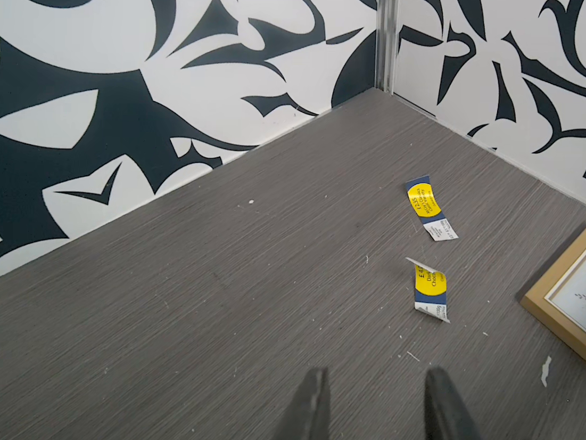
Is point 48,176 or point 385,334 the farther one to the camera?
point 48,176

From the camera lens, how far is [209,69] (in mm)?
594

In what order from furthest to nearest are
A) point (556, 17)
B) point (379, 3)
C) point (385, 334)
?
point (379, 3) → point (556, 17) → point (385, 334)

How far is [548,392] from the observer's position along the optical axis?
1.167 feet

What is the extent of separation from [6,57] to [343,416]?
0.52 metres

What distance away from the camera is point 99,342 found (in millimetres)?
483

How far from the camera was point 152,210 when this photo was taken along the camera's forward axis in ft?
2.02

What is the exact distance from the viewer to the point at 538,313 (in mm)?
400

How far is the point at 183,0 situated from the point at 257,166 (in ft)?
0.84

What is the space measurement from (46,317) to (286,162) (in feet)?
1.23

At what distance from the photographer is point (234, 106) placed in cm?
65.2

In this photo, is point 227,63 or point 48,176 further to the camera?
point 227,63

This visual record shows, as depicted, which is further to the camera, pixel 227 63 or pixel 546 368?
pixel 227 63

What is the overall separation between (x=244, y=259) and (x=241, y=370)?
14.4 centimetres

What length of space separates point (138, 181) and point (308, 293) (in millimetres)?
334

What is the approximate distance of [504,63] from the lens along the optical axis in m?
0.56

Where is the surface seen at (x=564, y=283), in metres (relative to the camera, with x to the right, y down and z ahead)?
(0.356, 0.080, 0.414)

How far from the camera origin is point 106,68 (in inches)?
20.54

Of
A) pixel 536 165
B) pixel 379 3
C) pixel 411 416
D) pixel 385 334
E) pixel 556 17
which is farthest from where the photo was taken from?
pixel 379 3

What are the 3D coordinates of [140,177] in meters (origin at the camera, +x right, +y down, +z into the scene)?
(-0.230, -0.067, 0.628)

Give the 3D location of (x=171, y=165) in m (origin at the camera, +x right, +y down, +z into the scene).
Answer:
(-0.191, -0.088, 0.645)

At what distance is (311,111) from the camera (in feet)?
2.48

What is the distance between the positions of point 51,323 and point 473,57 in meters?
0.74
